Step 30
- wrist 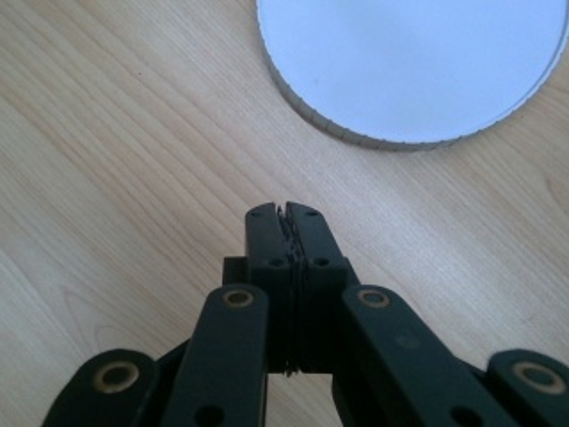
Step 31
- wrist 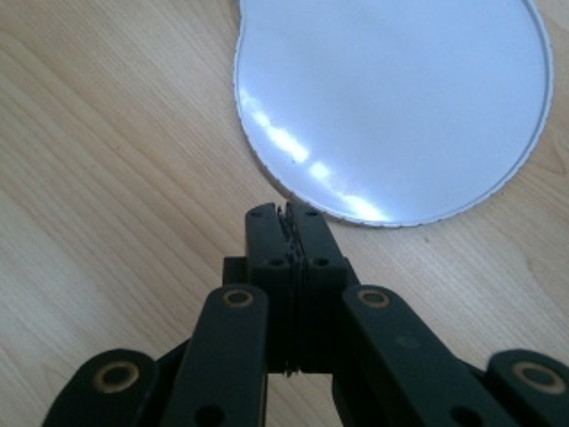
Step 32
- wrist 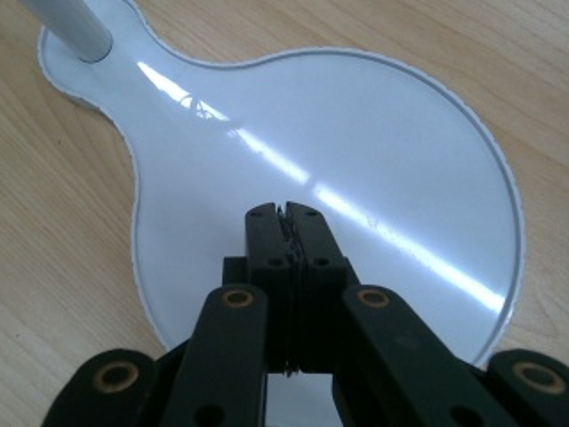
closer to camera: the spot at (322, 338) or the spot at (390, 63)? the spot at (322, 338)
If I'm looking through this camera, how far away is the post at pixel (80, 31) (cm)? about 16cm
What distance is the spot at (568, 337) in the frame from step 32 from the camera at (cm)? about 18cm
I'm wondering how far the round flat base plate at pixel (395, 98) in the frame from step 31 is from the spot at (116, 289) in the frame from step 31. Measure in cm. about 19cm
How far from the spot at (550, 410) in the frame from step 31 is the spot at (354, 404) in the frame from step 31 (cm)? about 3cm
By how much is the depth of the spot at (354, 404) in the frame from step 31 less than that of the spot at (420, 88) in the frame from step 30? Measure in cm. 14cm
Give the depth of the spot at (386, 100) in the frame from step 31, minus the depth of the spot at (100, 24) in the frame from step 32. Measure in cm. 4cm
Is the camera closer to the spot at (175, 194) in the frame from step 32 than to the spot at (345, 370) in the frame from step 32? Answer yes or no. no
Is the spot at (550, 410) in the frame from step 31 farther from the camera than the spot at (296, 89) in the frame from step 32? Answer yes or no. no
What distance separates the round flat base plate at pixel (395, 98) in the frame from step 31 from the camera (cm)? about 22cm
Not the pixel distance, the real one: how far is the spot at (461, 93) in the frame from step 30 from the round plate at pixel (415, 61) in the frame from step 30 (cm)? about 3cm
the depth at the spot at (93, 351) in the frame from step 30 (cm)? about 21cm
